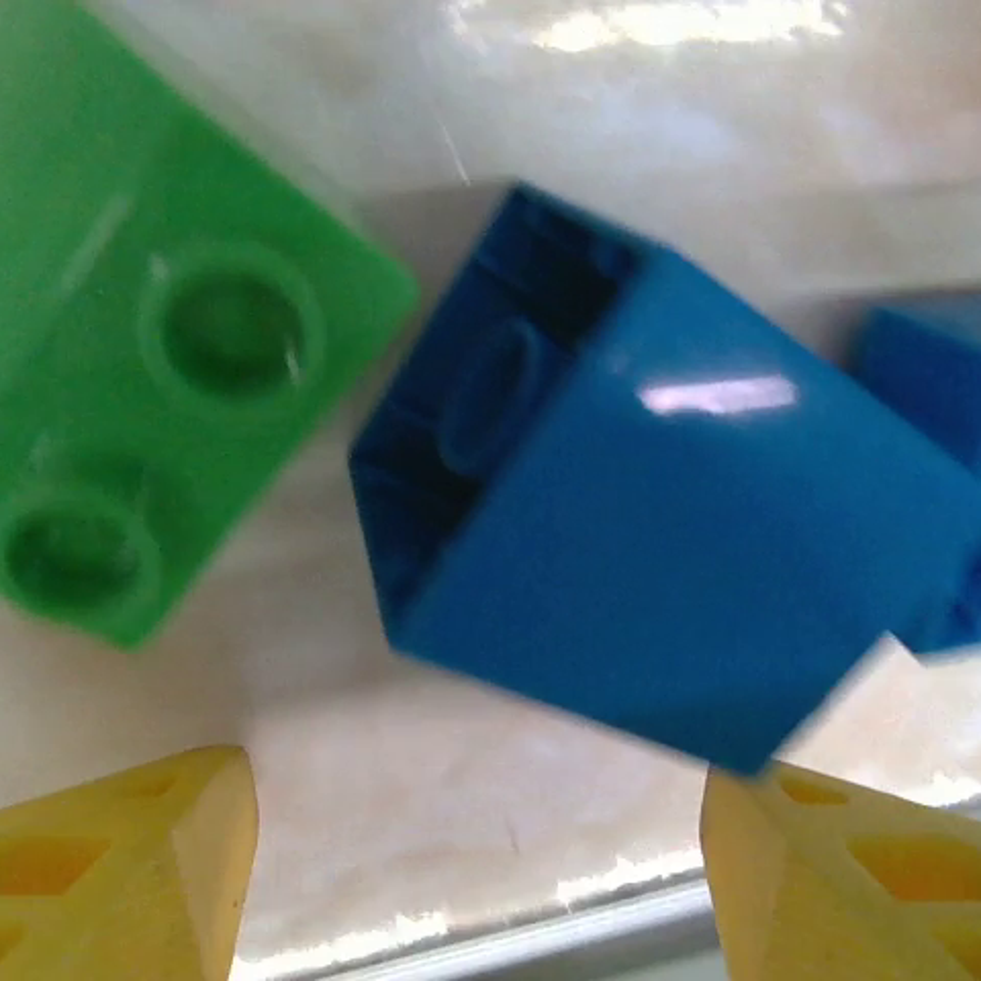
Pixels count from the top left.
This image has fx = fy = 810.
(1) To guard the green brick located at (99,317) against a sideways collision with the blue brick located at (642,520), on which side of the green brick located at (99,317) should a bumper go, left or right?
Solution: Right
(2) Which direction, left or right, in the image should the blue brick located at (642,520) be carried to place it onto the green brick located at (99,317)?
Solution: Left
